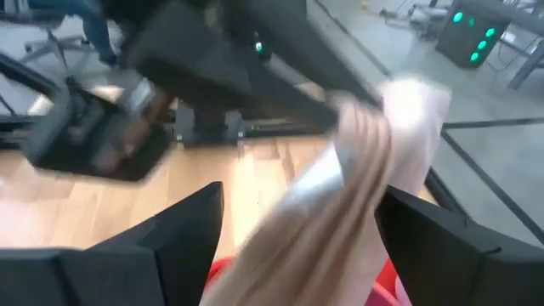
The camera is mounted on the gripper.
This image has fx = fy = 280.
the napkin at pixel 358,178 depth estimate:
3.8 in
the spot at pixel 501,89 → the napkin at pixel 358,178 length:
133.7 in
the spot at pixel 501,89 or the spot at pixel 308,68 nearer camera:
the spot at pixel 308,68
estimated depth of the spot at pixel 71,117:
4.2 in
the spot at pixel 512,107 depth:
94.9 in
